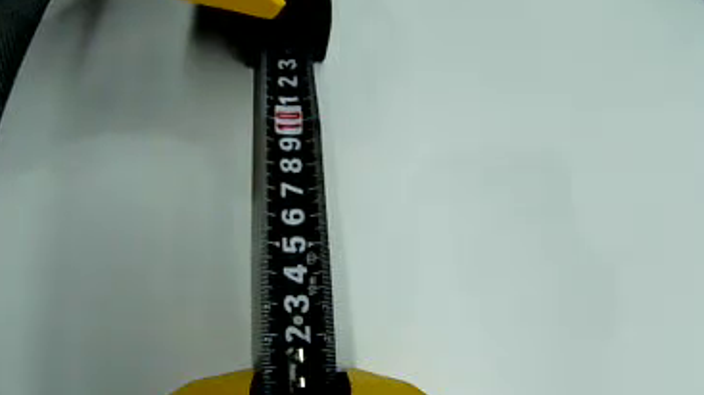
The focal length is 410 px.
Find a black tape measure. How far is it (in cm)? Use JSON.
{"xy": [298, 361], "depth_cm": 10.8}
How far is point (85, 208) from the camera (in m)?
0.155
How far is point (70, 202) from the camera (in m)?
0.156
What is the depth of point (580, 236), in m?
0.136
